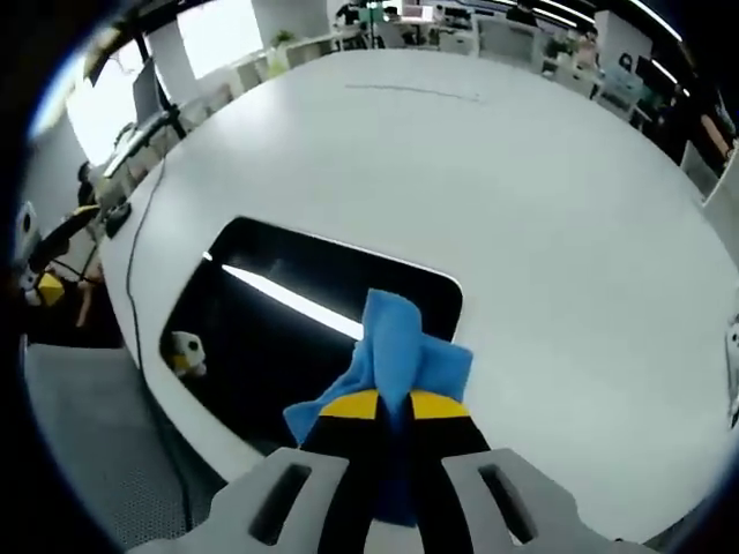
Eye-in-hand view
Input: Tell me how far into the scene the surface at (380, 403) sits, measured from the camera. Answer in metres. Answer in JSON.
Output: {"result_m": 0.094}
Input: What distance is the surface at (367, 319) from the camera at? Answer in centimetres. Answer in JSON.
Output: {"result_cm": 12.5}
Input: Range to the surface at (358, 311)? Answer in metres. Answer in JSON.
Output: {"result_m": 0.153}
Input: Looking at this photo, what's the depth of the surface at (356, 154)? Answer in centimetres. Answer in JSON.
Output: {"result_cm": 24.1}
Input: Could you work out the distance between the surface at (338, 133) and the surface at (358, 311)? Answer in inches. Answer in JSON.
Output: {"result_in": 9.7}
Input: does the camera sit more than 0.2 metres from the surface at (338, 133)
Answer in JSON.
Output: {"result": true}
